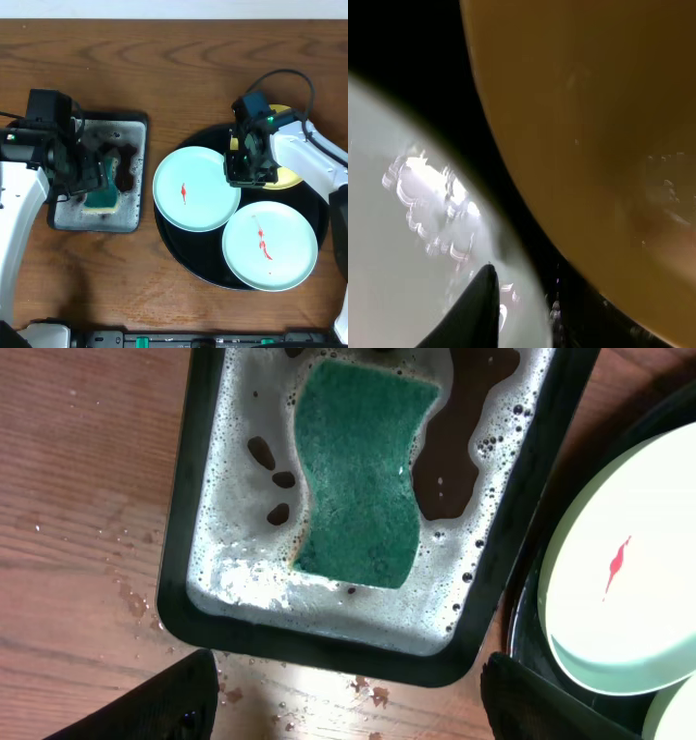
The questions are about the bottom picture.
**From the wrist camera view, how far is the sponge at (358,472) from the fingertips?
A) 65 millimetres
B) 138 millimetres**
B

